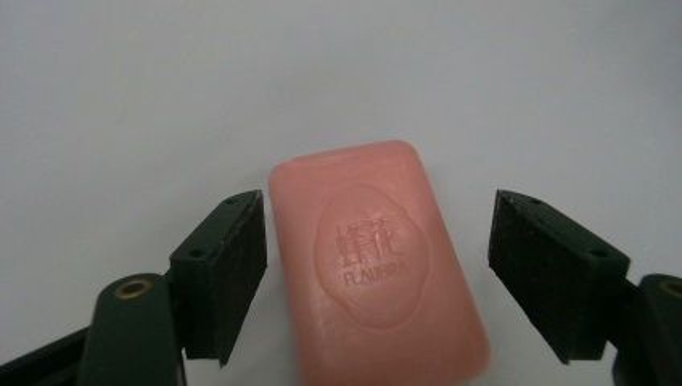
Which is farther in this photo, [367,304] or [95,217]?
[95,217]

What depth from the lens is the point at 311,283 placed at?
98 millimetres

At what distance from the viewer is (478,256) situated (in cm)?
13.0

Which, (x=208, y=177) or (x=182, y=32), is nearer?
(x=208, y=177)

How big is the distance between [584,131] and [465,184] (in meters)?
0.065

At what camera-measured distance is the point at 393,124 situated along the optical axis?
0.511 ft

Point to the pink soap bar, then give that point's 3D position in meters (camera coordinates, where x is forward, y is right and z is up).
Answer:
(373, 266), at (0.100, 0.009, -0.021)

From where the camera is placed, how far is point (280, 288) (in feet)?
0.408

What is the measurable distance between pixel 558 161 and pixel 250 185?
131mm

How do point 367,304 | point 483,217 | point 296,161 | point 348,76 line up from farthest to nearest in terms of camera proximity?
point 348,76, point 483,217, point 296,161, point 367,304

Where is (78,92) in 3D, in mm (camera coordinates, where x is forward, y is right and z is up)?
(160, -122, 47)

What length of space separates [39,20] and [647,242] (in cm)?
29.9

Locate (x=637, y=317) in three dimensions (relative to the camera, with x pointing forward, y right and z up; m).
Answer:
(0.060, 0.052, -0.022)

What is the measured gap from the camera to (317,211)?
107mm

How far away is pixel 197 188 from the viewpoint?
140 mm

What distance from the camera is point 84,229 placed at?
0.132m

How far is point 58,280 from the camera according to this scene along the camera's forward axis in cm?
12.3

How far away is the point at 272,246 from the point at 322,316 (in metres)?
0.044
